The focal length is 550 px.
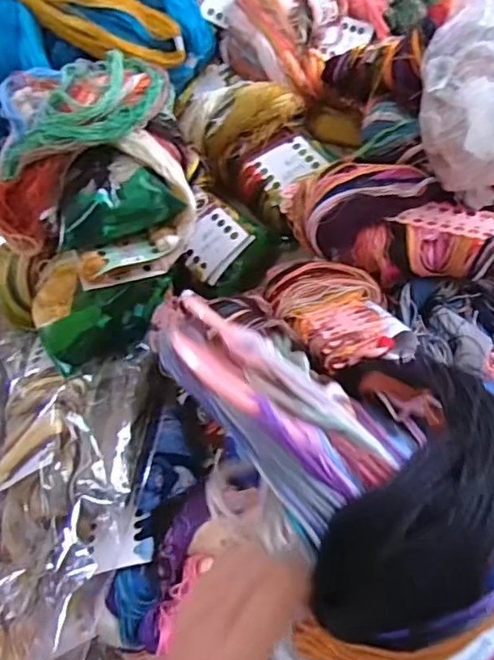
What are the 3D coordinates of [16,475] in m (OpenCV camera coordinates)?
(-0.240, 0.155, 0.623)

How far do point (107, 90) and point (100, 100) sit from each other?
0.014m

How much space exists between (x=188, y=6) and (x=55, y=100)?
0.259 m

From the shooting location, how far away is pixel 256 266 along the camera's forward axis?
0.757 metres

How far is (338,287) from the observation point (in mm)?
588

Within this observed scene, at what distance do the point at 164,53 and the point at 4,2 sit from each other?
0.658 ft

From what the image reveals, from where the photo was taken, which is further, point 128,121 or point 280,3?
point 280,3

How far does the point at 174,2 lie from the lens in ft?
2.427

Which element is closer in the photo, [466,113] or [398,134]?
[466,113]

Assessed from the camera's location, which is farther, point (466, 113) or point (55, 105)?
point (55, 105)

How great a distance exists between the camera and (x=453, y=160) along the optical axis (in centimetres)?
52.6

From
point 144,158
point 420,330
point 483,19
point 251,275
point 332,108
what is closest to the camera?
point 483,19

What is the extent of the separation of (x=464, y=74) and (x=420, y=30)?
15.1 centimetres

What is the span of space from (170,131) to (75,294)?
0.228m

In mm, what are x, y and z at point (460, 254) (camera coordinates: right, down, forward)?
(228, -80, 562)

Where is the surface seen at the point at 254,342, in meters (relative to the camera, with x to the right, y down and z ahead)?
(0.003, 0.004, 0.149)

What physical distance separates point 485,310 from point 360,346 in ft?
0.724

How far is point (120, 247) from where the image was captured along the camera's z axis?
654mm

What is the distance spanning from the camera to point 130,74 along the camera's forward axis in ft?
2.191

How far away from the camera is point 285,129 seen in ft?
2.442

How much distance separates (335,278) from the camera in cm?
59.4

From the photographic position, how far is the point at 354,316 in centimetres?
54.5

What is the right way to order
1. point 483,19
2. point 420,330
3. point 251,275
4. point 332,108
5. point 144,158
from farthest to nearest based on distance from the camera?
point 332,108, point 251,275, point 144,158, point 420,330, point 483,19
